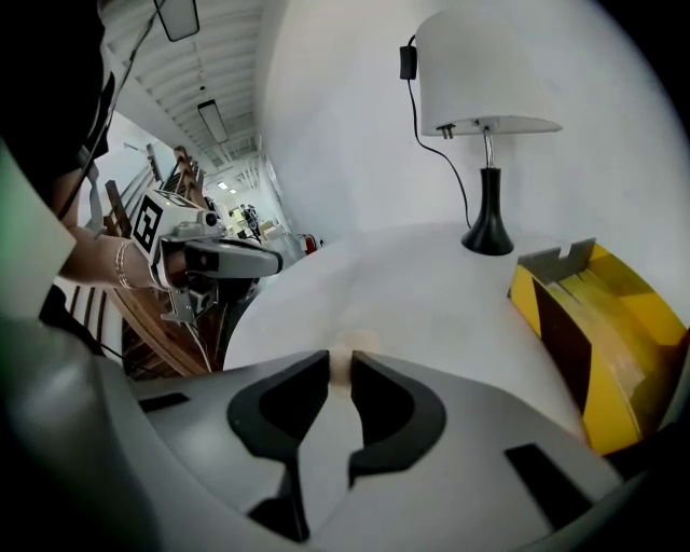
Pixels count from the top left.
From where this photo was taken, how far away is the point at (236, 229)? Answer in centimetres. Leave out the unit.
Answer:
392.5
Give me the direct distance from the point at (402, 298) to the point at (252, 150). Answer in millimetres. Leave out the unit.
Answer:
4566
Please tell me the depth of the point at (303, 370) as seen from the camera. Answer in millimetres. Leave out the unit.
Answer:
77
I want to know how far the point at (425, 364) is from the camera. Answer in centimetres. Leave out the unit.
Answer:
12.7
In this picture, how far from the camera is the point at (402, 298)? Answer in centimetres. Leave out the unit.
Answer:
21.0
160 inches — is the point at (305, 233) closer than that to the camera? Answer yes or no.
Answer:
Yes
